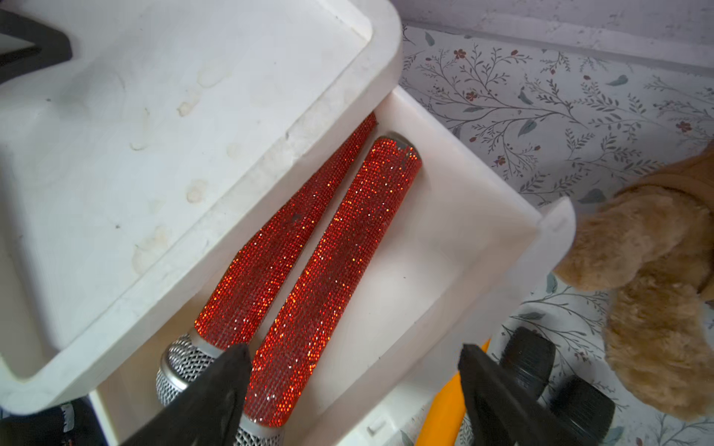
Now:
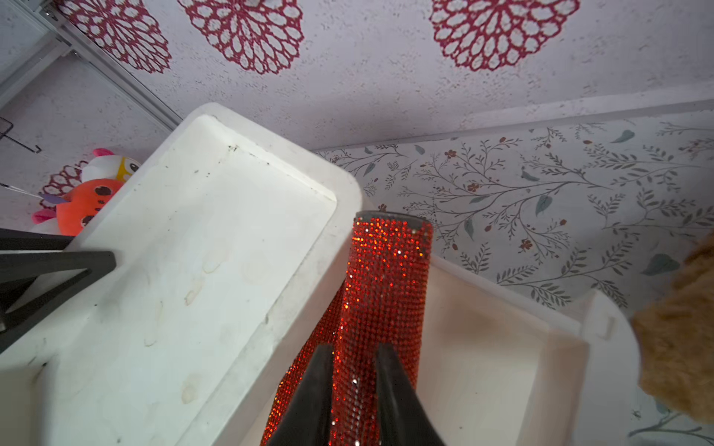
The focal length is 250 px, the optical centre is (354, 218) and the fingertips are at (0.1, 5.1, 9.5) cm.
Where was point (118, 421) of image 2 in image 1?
[111, 212]
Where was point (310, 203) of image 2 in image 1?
[334, 33]
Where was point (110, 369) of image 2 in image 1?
[89, 166]
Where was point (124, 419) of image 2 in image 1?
[120, 210]
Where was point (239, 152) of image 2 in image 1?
out of view
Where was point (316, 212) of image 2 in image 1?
[342, 44]
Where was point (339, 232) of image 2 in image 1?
[372, 66]
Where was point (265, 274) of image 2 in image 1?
[278, 99]
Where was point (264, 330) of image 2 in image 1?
[284, 144]
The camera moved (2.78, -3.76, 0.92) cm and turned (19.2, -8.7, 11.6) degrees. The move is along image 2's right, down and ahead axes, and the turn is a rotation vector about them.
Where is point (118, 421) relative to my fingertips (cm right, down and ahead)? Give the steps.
Match in image 1: (111, 212)
Lens distortion: small, but non-square pixels can throw off triangulation
Depth by eye ≈ 14.9 cm
Right of the camera ≈ -14.1 cm
Down from the camera ≈ 11.3 cm
Offset = (right, down, depth) - fingertips = (-14.1, 11.3, 14.9) - (0.1, 5.1, 9.5) = (-14.2, 6.2, 5.4) cm
Between the fingers? no
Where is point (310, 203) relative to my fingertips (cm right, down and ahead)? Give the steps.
Match in image 1: (334, 33)
Lens distortion: small, but non-square pixels can throw off triangulation
Depth by eye ≈ 16.9 cm
Right of the camera = (x - centre x) · depth / focal length = (310 - 354) · 16.9 / 250 = -3.0 cm
Down from the camera = (y - centre y) · depth / focal length = (203 - 218) · 16.9 / 250 = -1.0 cm
Offset = (right, down, depth) - fingertips = (-3.0, -1.0, 16.9) - (0.1, 5.1, 9.5) = (-3.1, -6.1, 7.4) cm
Between the fingers? no
